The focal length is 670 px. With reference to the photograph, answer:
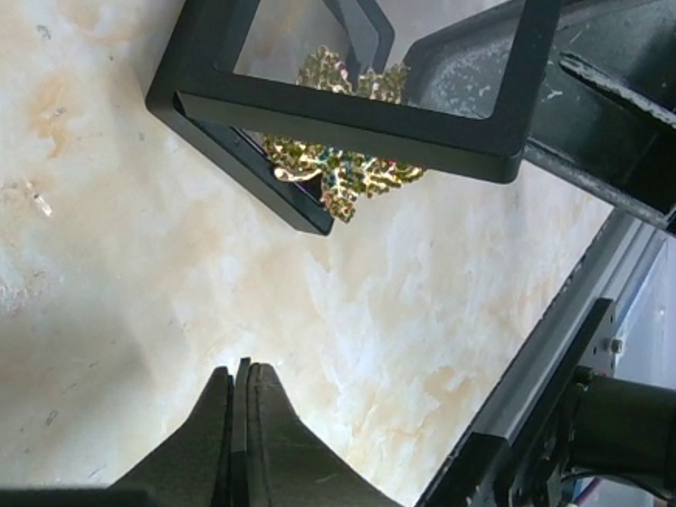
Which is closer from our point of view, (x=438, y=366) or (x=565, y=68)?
(x=565, y=68)

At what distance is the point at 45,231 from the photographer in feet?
0.424

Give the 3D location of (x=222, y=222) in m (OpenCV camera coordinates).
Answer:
(-0.030, -0.008, 0.173)

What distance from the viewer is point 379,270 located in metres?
0.244

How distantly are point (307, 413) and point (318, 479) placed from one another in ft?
0.443

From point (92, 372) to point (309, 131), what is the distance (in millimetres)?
70

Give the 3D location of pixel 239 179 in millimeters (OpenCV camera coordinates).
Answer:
(-26, -19, 173)

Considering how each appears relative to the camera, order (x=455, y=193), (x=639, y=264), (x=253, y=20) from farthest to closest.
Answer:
(x=639, y=264) → (x=455, y=193) → (x=253, y=20)

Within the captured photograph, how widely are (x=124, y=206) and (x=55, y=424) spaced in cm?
5.0

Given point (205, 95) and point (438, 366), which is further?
point (438, 366)

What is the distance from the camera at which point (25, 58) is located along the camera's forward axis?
12.3 cm

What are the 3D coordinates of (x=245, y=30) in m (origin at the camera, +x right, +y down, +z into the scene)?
(-0.021, -0.050, 0.151)

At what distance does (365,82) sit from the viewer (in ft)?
0.479

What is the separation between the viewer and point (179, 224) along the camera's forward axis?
16.0cm

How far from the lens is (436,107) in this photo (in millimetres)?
134

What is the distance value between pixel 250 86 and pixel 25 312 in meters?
0.065

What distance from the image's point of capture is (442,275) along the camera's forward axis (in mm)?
288

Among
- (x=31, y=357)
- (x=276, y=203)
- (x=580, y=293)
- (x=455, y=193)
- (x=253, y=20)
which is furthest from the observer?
(x=580, y=293)

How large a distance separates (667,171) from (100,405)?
15.7 cm

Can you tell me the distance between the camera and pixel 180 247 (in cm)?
16.1

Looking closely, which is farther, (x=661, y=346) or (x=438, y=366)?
(x=661, y=346)

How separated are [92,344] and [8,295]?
0.079ft

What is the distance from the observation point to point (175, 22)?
153mm
